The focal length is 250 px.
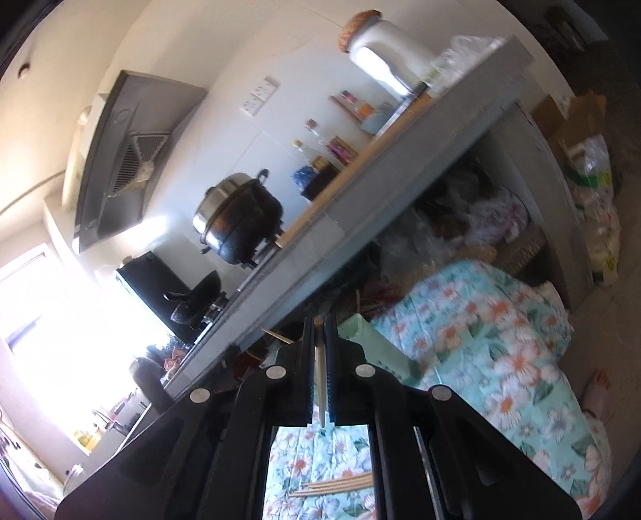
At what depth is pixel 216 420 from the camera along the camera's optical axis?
0.064 meters

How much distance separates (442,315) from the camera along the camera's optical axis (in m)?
0.400

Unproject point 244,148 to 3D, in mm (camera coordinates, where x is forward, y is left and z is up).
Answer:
(981, 328, 517)

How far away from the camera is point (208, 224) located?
27.40 inches

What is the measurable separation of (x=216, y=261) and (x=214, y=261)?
0.58 inches

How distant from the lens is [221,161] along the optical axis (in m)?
1.023

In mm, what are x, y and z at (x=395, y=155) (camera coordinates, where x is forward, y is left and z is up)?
(386, -135, 190)

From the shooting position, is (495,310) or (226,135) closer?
(495,310)

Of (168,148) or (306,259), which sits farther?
(168,148)

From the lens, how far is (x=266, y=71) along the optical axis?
811 mm

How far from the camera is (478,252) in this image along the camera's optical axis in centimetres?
56.3

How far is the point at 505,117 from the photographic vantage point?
13.23 inches

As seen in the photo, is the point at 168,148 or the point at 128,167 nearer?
the point at 128,167

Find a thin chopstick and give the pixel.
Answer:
[319,376]

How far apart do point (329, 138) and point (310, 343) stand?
81.0 centimetres

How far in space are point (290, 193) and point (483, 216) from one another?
758mm

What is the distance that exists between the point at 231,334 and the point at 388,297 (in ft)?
1.469

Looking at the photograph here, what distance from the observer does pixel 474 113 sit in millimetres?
320
